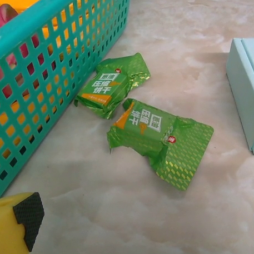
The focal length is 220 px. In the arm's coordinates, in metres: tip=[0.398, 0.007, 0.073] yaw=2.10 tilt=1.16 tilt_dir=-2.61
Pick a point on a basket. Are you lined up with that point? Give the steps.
Basket: pixel (78, 52)
Where the gripper would land if lowered straight down: (149, 240)
Offset right in the picture ≈ -0.061 m
Offset up in the picture ≈ 0.135 m
Picture right, in the arm's axes = (cos(yaw), sin(yaw)) = (cos(2.10), sin(2.10)) = (-0.505, 0.863)
Picture up, in the arm's axes = (-sin(yaw), cos(yaw)) = (-0.863, -0.505)
Move = offset right · picture right + offset up · picture up = -0.061 · (-0.505, 0.863) + 0.135 · (-0.863, -0.505) = (-0.086, -0.121) m
Goal = tip + move = (0.398, 0.007) + (-0.086, -0.121) = (0.312, -0.114) m
Length of the move = √((-0.086)² + (-0.121)²) = 0.148 m
Lined up (within 0.02 m)? 0.148 ≥ 0.02, so no
